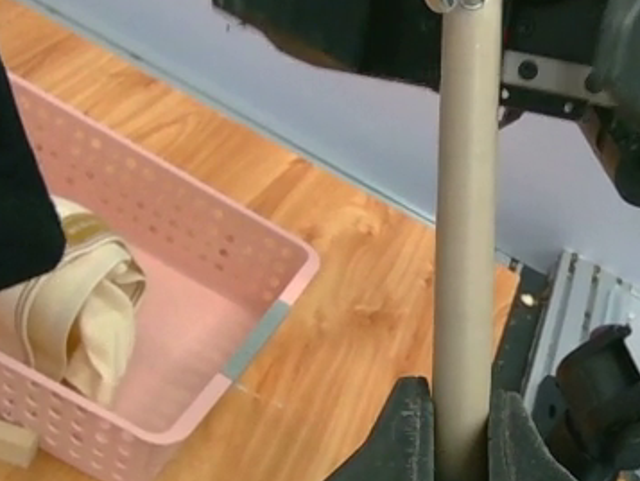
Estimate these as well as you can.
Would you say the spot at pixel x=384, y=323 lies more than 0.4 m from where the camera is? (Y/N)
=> Y
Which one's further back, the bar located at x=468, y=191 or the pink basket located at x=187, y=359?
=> the pink basket
